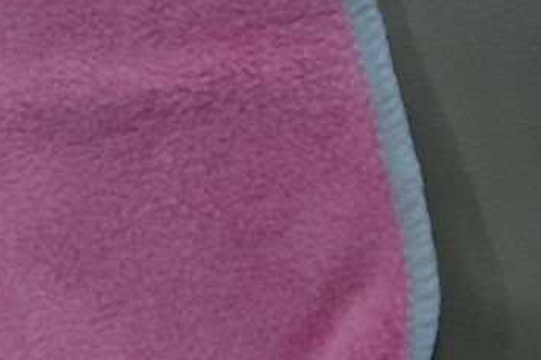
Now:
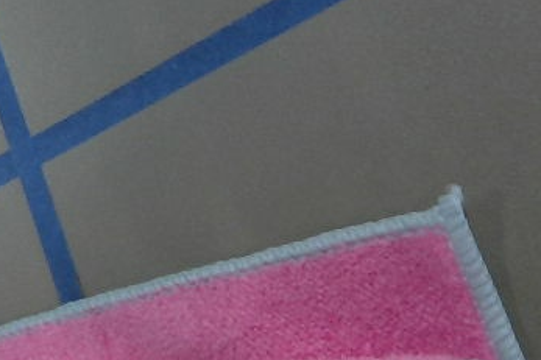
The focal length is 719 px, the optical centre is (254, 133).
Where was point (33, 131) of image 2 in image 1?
out of view
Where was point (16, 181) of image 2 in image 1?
out of view
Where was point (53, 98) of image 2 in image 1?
out of view
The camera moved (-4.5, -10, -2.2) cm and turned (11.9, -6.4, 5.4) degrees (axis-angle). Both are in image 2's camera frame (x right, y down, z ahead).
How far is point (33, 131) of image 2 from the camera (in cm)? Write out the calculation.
Same point in image 1: out of view, so can't triangulate
Depth by eye ≈ 23.9 cm
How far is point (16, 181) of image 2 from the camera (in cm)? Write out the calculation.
Same point in image 1: out of view, so can't triangulate
Depth by eye ≈ 24.3 cm
